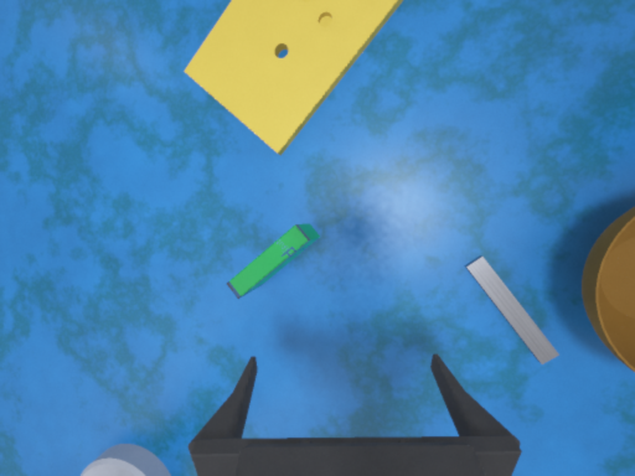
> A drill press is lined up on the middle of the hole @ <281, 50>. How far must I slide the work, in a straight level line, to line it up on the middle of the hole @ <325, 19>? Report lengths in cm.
3.7 cm
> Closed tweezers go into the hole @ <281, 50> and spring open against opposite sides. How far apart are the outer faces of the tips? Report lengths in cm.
1.1 cm
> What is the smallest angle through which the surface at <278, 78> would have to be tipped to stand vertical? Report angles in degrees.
90°
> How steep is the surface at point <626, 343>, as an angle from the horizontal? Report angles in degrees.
48°
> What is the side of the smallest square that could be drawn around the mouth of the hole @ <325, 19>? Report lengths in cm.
1.0 cm
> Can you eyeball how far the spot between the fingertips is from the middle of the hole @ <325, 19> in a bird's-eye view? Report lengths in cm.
21.4 cm
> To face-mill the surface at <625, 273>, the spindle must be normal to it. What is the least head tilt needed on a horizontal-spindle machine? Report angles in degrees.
90°
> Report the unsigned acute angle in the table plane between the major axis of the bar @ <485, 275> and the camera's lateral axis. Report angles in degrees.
53°
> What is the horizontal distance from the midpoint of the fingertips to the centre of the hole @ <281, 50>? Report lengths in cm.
20.2 cm
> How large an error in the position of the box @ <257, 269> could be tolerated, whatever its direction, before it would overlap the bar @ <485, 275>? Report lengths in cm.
10.5 cm
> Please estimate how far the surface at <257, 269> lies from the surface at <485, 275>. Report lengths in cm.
15.4 cm
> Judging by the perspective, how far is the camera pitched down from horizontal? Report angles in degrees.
79°
